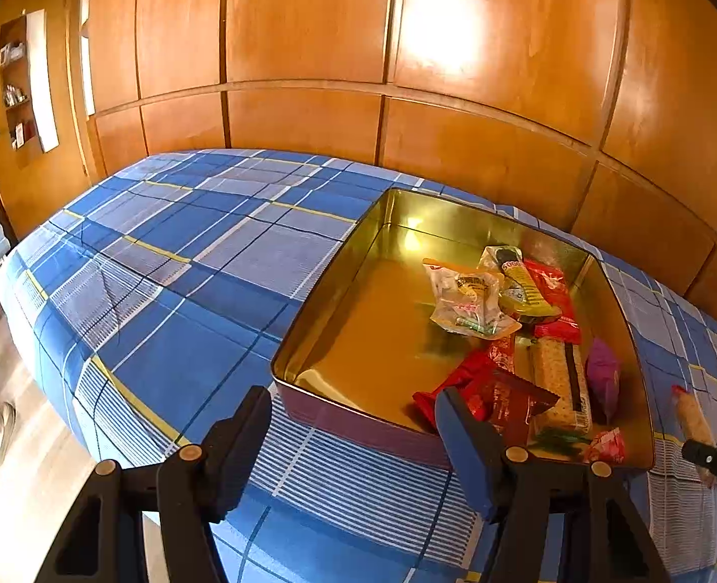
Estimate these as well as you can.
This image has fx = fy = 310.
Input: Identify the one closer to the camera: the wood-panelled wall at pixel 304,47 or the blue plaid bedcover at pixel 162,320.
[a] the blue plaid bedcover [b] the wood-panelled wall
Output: [a]
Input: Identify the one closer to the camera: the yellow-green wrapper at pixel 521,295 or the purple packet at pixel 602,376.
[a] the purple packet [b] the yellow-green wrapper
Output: [a]
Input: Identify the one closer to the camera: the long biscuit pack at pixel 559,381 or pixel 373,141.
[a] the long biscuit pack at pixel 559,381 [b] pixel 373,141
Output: [a]
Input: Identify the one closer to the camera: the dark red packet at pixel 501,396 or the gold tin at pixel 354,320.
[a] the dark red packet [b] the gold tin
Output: [a]
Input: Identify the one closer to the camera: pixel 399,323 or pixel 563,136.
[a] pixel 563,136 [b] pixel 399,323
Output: [b]
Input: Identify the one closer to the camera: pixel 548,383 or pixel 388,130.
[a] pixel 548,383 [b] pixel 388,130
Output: [a]
